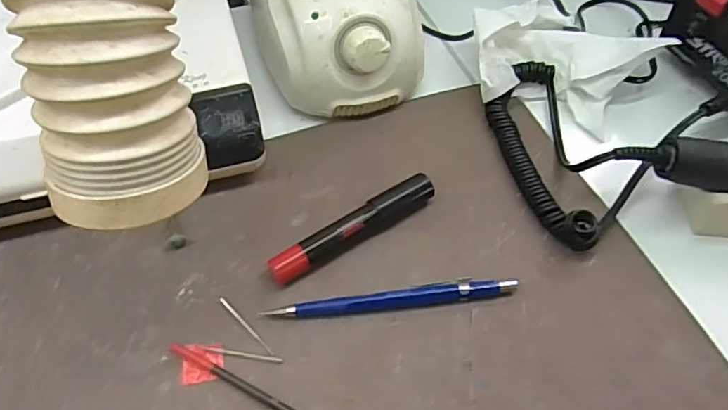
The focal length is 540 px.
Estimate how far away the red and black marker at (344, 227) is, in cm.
31.7
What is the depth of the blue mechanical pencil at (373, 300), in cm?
29.6
